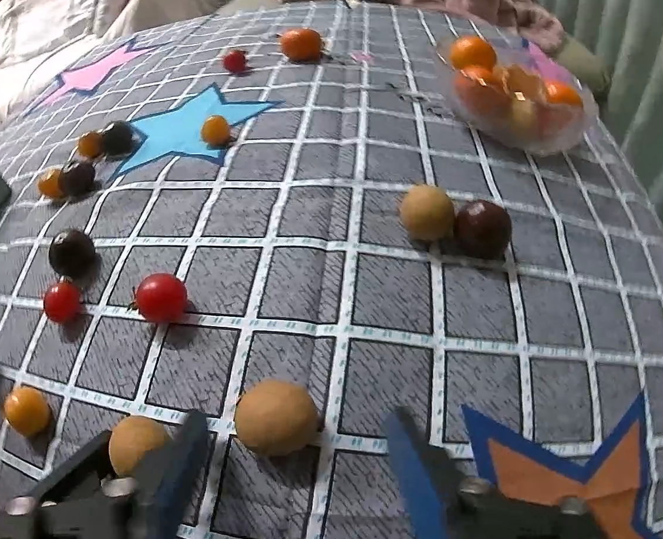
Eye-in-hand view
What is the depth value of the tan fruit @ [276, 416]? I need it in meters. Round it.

It's roughly 0.10 metres from the lens.

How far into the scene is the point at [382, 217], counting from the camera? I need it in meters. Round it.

Close to 0.18 metres.

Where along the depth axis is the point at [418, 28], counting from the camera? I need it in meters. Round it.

0.38 metres.

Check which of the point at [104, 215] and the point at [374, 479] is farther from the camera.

The point at [104, 215], by depth.

